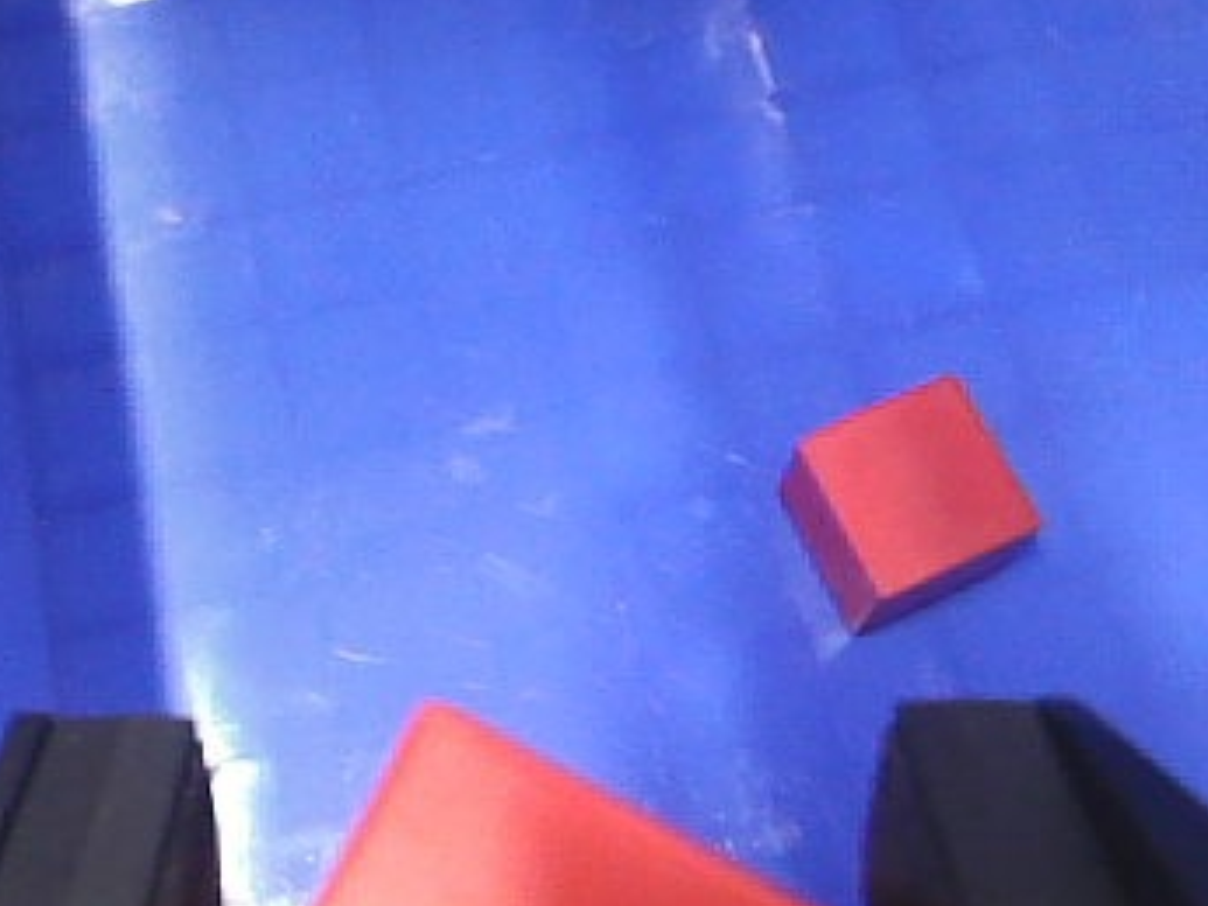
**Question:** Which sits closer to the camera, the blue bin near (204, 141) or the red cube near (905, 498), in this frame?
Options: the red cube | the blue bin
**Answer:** the red cube

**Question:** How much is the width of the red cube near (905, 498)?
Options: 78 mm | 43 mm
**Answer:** 43 mm

